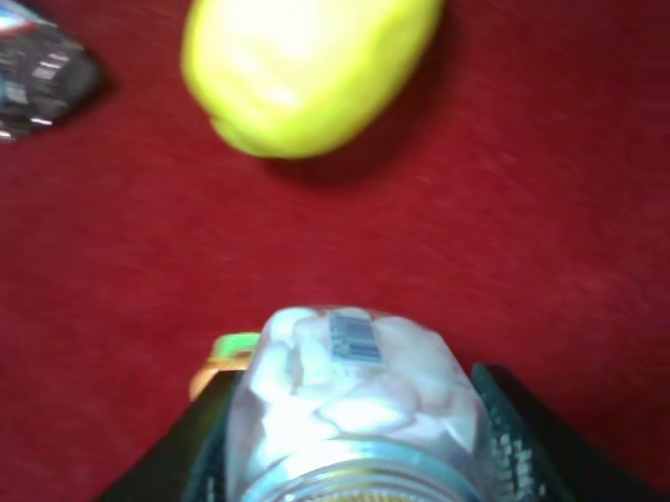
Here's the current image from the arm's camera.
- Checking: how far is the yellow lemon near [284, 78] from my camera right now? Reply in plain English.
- About 163 mm from the camera.
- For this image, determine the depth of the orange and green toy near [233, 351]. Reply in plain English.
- The camera is 216 mm from the orange and green toy near [233, 351].
